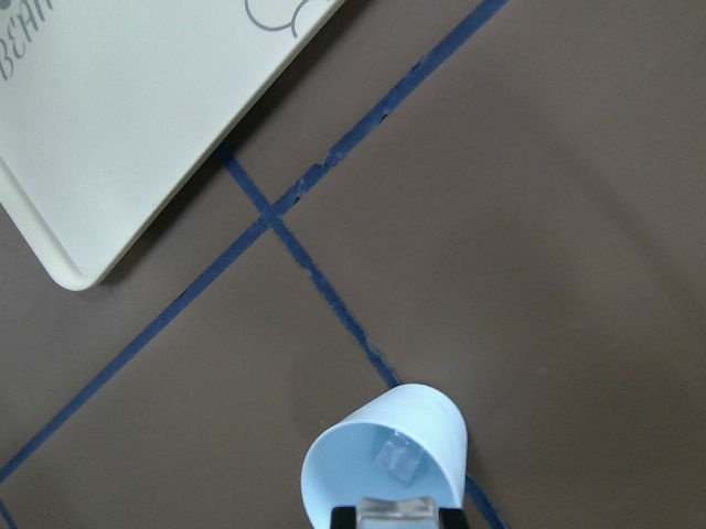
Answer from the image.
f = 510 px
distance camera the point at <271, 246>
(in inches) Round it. 13
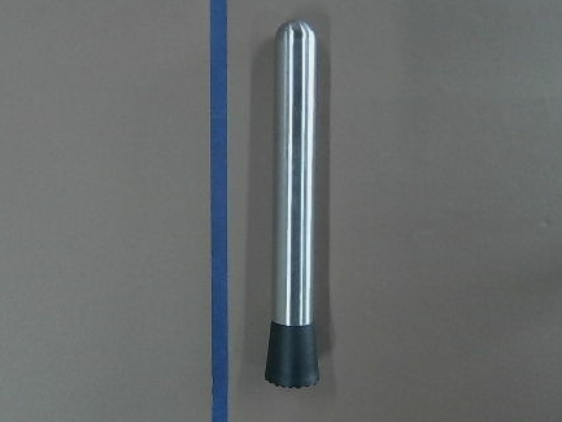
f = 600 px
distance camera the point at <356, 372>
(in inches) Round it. 15
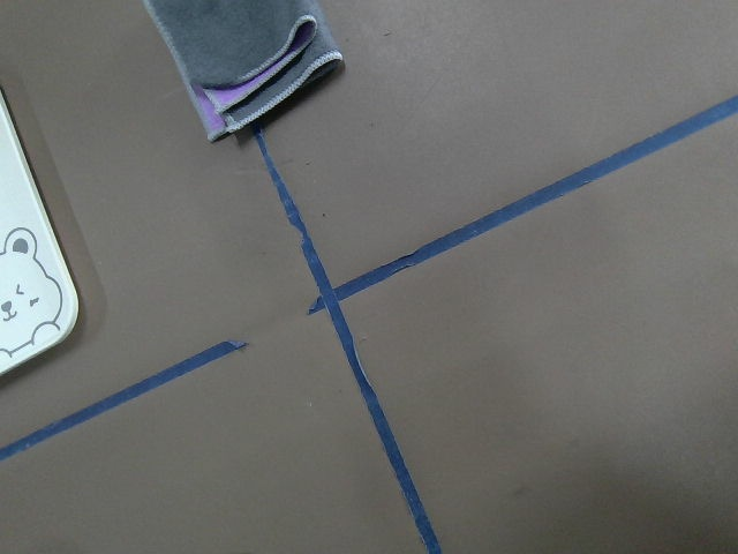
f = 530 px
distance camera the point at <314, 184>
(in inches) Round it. 16
